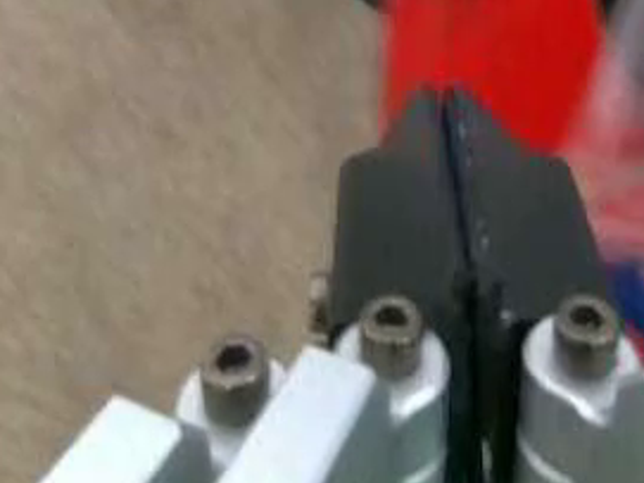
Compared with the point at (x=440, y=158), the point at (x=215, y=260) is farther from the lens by 31 centimeters.
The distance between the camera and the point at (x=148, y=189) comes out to 43 centimeters.
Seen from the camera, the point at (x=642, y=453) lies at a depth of 8 centimeters.
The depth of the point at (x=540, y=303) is 10 centimeters.
